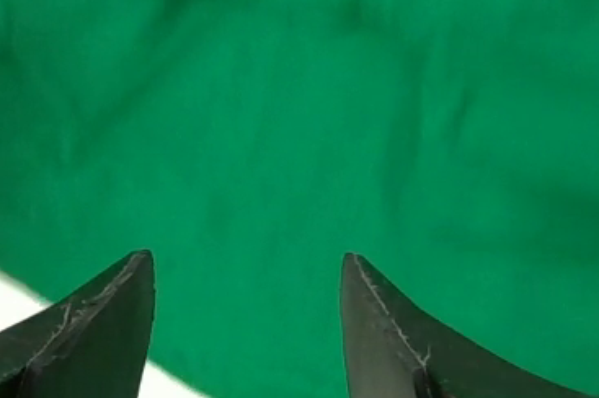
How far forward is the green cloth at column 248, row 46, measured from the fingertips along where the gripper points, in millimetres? 190 mm or so.
